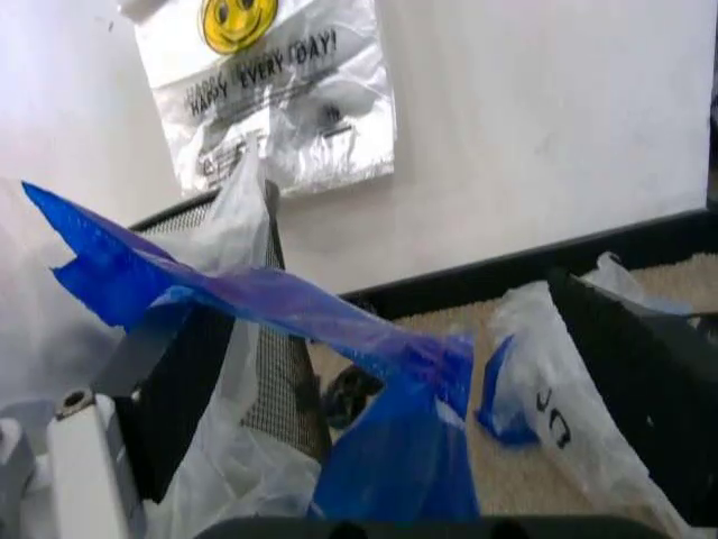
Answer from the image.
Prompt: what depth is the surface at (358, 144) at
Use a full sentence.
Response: From where the picture was taken, the surface at (358, 144) is about 0.438 m away.

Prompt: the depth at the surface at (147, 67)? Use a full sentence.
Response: The depth of the surface at (147, 67) is 0.488 m.

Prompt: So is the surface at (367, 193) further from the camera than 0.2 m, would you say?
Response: yes

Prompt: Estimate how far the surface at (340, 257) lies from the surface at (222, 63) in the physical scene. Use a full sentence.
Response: The segment joining the surface at (222, 63) and the surface at (340, 257) has a length of 0.262 m.

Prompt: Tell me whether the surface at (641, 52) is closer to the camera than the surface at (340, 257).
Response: yes

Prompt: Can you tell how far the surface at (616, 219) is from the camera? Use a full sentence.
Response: From the lens, the surface at (616, 219) is about 0.477 m away.

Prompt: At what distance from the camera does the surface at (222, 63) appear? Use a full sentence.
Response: The surface at (222, 63) appears at a camera distance of 0.446 m.

